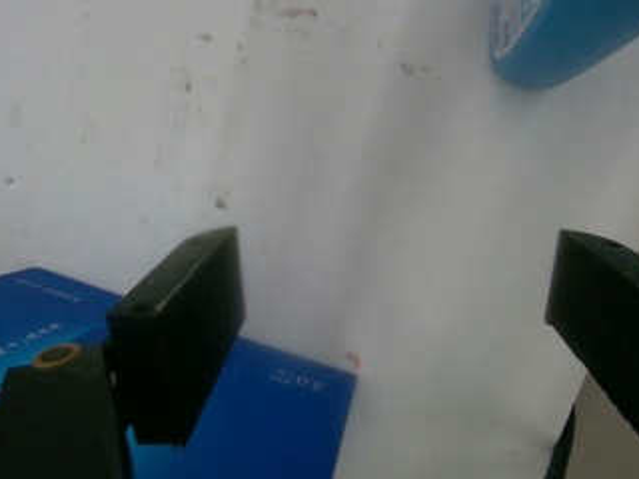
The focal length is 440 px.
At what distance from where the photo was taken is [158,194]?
297 mm

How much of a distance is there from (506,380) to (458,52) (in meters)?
0.205

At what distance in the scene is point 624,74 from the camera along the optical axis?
228 mm

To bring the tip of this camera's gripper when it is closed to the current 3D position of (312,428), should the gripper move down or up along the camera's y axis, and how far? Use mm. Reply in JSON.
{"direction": "down", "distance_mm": 93}

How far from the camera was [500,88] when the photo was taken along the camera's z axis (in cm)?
24.2

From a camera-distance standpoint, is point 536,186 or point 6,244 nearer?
point 536,186

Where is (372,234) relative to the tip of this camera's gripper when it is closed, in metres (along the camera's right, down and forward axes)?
(0.015, -0.011, 0.160)

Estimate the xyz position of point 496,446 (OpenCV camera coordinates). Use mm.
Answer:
(119, 139, 281)

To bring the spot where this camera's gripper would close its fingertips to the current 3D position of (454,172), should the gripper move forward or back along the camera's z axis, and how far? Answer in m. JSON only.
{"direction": "forward", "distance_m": 0.143}

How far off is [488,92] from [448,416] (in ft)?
0.682

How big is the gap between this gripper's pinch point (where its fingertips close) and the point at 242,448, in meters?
0.145

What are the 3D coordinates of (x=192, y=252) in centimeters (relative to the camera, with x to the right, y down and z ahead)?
(-2.7, 0.3, 9.5)

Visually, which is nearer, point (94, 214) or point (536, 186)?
point (536, 186)

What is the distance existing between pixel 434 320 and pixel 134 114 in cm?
23.5

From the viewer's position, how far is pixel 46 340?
24.4 cm

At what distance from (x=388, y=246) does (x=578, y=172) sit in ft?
0.394

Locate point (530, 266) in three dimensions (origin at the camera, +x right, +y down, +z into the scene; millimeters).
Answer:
(130, 17, 257)

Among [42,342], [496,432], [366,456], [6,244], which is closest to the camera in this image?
[42,342]

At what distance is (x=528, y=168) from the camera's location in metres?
0.247

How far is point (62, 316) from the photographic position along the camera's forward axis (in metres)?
0.269

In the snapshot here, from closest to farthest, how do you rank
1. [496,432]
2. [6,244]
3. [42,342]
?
[42,342], [496,432], [6,244]

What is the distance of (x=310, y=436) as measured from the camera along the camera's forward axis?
0.738ft

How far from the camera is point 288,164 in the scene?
0.275 meters

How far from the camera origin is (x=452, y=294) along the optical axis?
269mm

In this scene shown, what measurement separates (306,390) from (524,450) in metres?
0.154

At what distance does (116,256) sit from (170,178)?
70 mm

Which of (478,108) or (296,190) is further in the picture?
(296,190)
